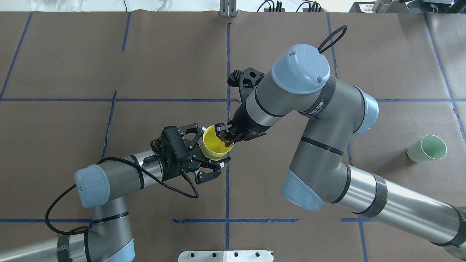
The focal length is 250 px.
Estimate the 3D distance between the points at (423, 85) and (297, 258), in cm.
76.2
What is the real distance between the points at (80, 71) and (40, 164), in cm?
35.4
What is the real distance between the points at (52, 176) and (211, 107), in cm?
54.6
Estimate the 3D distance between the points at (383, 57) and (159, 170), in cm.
92.6
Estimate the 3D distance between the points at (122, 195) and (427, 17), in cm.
127.8
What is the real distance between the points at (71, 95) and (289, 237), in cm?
86.5
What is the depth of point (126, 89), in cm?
90.8
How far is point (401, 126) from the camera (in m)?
0.86
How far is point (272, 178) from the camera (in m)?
0.80
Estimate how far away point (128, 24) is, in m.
1.01
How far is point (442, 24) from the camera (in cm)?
102.8
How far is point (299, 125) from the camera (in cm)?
86.3
